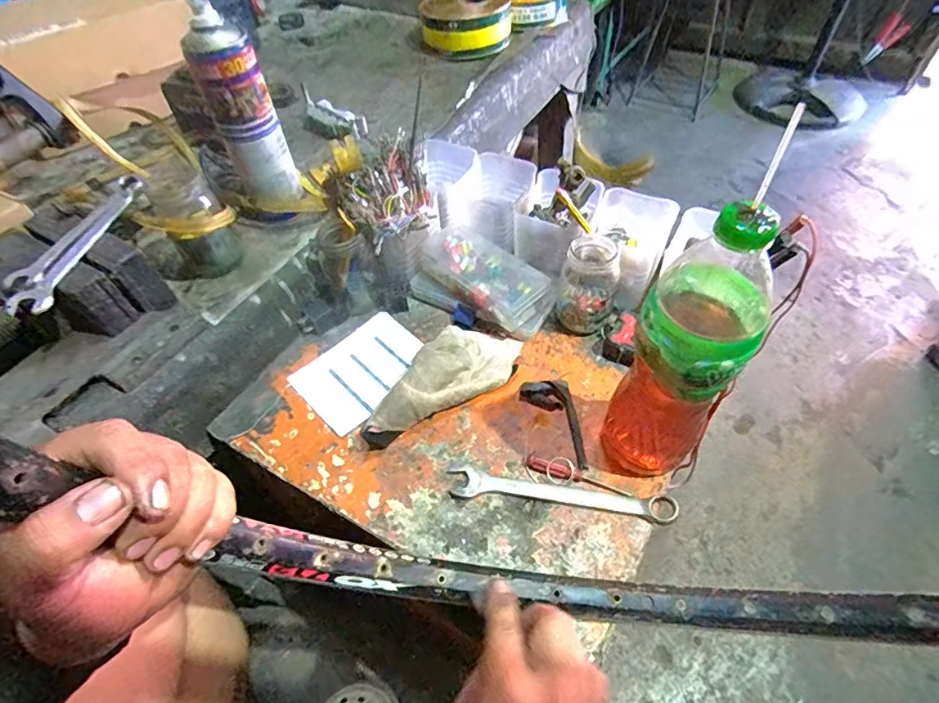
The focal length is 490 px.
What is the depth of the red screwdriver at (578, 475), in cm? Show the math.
Edges: (526, 467), (631, 493)
Actual size across the view ≈ 10.1 cm
Apparent size = √((631 − 526)² + (493 − 467)²) = 108 px
Depth = focal length × actual size / apparent size = 490 × 10.1 / 108 = 45.8 cm
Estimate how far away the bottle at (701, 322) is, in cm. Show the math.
Edges: (774, 209), (610, 464)
Actual size across the view ≈ 23.4 cm
Apparent size = √((774 − 610)² + (464 − 209)²) = 303 px
Depth = focal length × actual size / apparent size = 490 × 23.4 / 303 = 37.8 cm
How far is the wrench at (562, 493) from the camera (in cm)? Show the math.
Edges: (448, 473), (677, 502)
Actual size across the view ≈ 21.2 cm
Apparent size = √((677 − 448)² + (502 − 473)²) = 231 px
Depth = focal length × actual size / apparent size = 490 × 21.2 / 231 = 45.0 cm
